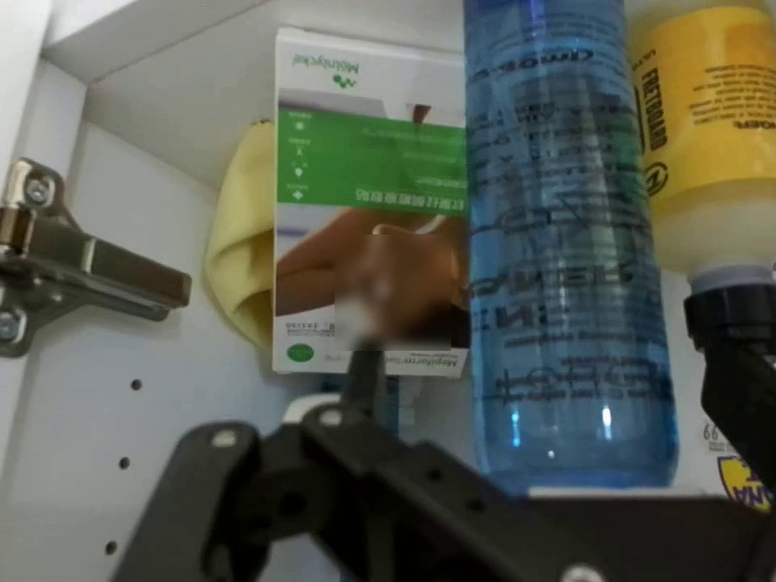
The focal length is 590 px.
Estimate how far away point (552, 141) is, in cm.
14.3
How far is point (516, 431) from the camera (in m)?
0.128
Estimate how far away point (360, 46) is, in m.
0.196
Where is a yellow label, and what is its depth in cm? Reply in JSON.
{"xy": [719, 88], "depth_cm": 16.6}
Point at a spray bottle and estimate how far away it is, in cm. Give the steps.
Pixel: (569, 242)
Opposite edges: (471, 248), (650, 238)
Apparent size = sqrt((650 - 471)^2 + (248 - 238)^2) = 179 px
Actual size: about 4.3 cm
Distance = focal length * actual size / apparent size = 590 * 4.3 / 179 = 14.2 cm
